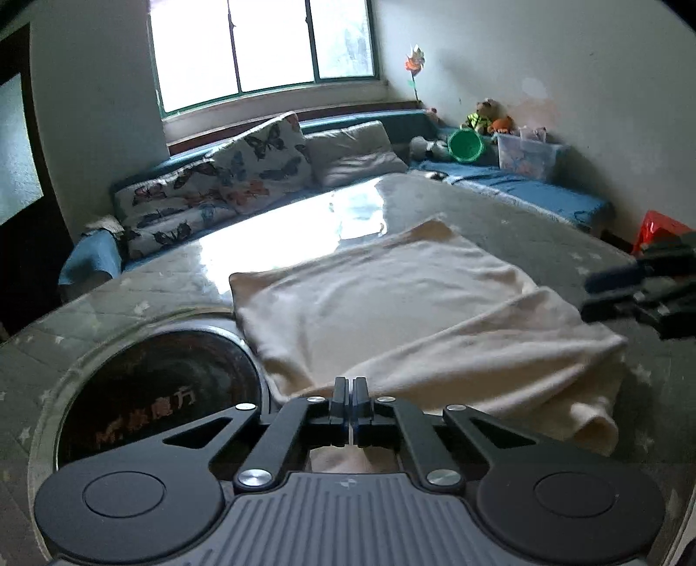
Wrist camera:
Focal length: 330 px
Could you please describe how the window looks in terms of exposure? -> Very bright and overexposed
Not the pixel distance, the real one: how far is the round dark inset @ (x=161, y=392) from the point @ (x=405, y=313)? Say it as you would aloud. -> twenty-three centimetres
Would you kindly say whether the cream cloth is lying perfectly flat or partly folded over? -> Partly folded over
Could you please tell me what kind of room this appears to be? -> A living room
